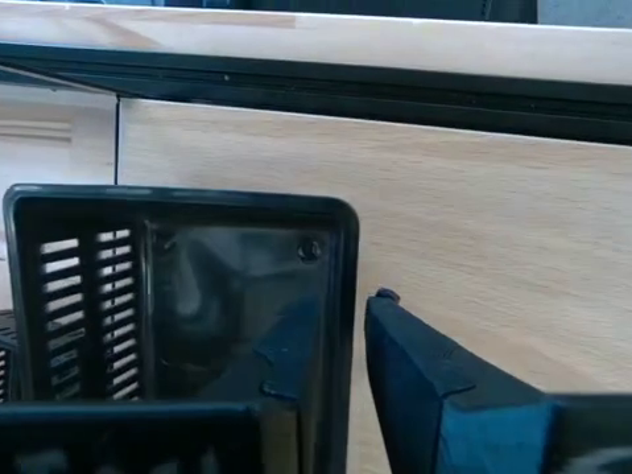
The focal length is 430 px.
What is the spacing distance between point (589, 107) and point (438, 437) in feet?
0.459

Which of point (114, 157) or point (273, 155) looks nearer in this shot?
point (273, 155)

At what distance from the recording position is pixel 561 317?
0.156 m

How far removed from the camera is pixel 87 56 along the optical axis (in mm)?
219

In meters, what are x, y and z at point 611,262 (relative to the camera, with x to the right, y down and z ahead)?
(0.101, 0.009, 0.150)

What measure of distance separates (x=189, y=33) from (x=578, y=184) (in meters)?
0.172

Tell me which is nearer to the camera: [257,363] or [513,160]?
[257,363]

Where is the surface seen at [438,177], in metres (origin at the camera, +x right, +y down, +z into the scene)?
(0.044, -0.021, 0.157)

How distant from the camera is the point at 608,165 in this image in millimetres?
145

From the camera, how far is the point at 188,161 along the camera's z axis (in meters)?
0.178

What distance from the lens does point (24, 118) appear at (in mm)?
244

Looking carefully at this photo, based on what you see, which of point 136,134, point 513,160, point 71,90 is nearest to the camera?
point 513,160

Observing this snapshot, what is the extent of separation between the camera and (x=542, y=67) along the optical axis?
15.3 centimetres

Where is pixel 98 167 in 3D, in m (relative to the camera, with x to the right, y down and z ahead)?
(-0.123, -0.040, 0.238)

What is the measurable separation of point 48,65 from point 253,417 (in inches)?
10.34

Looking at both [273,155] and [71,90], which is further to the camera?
[71,90]

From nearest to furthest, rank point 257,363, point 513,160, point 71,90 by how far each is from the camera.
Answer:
point 257,363
point 513,160
point 71,90

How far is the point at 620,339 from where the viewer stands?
0.502 ft

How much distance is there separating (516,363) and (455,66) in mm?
113

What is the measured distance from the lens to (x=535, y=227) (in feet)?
0.502

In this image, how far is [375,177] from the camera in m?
0.162

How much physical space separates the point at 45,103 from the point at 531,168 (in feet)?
0.826

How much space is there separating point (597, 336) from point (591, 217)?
1.68 inches
